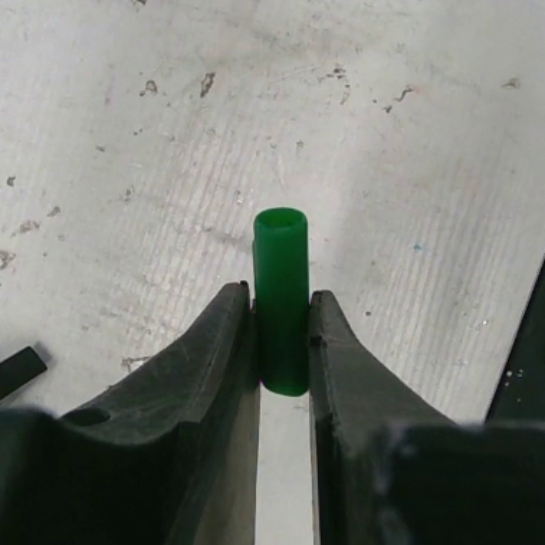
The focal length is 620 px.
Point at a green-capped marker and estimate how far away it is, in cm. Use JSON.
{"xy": [279, 226], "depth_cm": 11.9}
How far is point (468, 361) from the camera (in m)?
0.263
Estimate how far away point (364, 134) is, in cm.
25.8
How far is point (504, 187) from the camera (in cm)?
25.9
